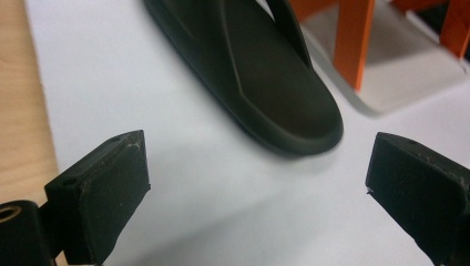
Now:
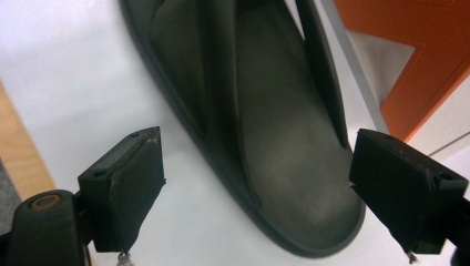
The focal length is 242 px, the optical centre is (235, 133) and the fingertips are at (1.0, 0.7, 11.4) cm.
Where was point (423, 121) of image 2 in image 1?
[362, 56]
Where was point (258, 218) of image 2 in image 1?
[249, 111]
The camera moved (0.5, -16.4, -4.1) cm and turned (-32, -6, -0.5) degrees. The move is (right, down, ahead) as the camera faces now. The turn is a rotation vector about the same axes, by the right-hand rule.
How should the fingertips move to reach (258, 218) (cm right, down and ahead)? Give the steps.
In image 1: (249, 111)
Lens distortion: small
Corrected for the turn = (249, 111) rotated by (32, 6, 0.5) degrees = (283, -52)
Shift in y = -52 − 218 = -270 px
Pixels from centre = -52 − 133 = -185 px
Depth = (focal length × move down − pixels from centre × move ahead) ÷ shift = (242 × (-16.4) − (-185) × (-4.1)) ÷ (-270) = (-3968.8 − 758.5) ÷ (-270) = -4727.3 ÷ (-270) = 17.5 cm
Right of the camera = (x − centre x) × depth ÷ focal length = (258 − 235) × 17.5 ÷ 242 = 1.7 cm
Down from the camera = (y − centre y) × depth ÷ focal length = (218 − 133) × 17.5 ÷ 242 = 6.1 cm
Offset = (right, down, depth) − fingertips = (1.7, 6.1, 17.5) − (1.0, 0.7, 11.4) = (0.7, 5.4, 6.1) cm
Between the fingers? no
